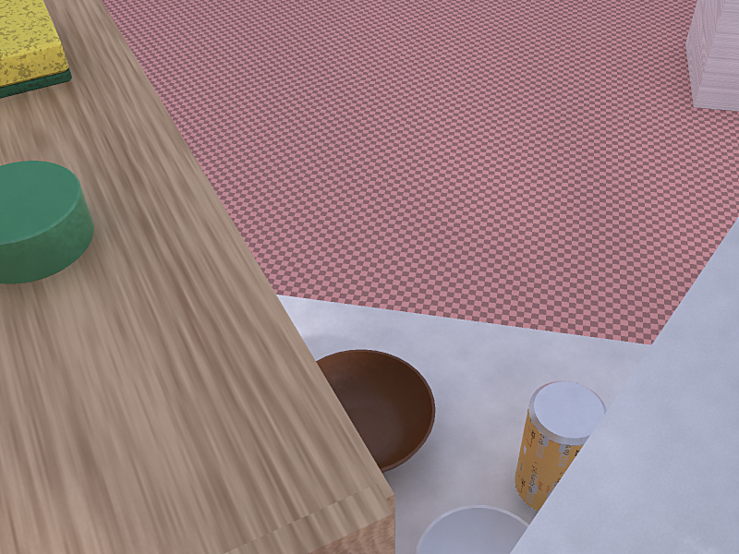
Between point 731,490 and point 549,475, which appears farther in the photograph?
point 549,475

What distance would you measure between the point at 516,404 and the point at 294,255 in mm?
1115

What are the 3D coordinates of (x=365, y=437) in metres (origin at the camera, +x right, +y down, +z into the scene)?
(-0.004, 0.159, 0.816)

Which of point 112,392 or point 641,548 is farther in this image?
point 112,392

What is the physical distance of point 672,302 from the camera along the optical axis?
176.7cm

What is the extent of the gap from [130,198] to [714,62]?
212.3 cm

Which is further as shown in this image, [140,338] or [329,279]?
[329,279]

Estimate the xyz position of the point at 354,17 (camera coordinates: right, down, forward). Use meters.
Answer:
(-0.050, -0.851, 2.696)

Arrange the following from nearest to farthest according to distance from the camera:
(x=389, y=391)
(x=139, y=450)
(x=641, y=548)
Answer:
1. (x=641, y=548)
2. (x=139, y=450)
3. (x=389, y=391)

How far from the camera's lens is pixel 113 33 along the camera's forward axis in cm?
51.3

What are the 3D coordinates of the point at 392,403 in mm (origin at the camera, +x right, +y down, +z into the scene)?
(23, 129, 838)

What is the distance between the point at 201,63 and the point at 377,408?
1917mm

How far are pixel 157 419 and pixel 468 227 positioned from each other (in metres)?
1.684

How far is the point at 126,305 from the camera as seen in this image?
347 mm

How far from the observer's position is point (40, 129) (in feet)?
1.445

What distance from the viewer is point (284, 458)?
0.959ft

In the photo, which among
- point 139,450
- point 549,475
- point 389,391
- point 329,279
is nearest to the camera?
point 139,450

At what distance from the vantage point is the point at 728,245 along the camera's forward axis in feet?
1.117

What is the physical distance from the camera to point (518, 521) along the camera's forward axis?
71.8 centimetres

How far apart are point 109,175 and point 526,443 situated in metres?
0.450

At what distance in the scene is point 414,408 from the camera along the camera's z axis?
2.691 ft

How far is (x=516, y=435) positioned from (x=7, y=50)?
57.7 centimetres

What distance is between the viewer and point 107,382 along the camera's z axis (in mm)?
318
